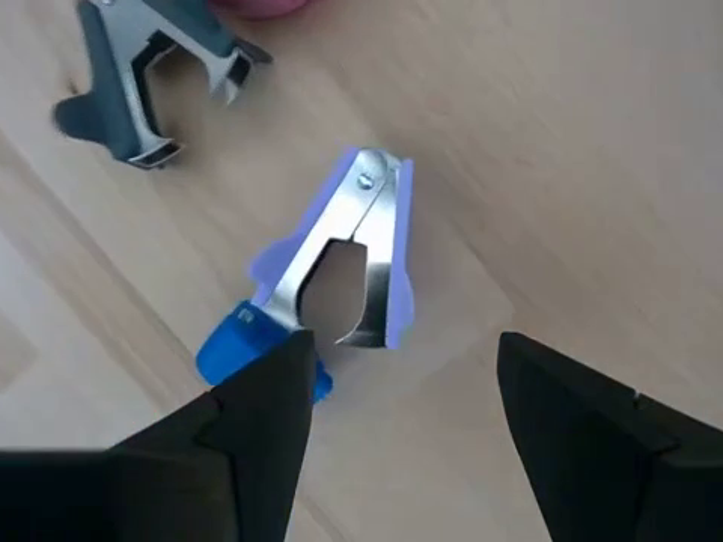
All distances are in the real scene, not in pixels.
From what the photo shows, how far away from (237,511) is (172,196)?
4.64 inches

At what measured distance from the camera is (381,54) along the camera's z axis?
0.457 ft

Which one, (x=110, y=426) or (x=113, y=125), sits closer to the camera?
(x=113, y=125)

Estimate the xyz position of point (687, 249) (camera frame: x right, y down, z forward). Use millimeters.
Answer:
(93, -6, 137)

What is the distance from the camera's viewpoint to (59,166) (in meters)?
0.16

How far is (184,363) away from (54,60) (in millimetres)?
105

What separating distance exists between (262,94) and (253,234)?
0.04 metres

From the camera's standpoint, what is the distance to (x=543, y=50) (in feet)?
0.44

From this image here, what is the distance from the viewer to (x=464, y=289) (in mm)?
148

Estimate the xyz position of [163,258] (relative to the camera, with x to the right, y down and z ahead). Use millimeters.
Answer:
(-65, -4, 160)

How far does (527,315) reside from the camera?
0.15 meters

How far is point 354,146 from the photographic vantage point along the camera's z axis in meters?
0.14

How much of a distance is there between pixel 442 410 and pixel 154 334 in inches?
3.90

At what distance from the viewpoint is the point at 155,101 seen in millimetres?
151

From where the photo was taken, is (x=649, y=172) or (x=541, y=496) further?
(x=649, y=172)

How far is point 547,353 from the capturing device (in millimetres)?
92

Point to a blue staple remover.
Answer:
[336,271]

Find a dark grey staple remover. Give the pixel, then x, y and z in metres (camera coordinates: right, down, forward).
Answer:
(109, 94), at (-0.068, -0.047, 0.131)
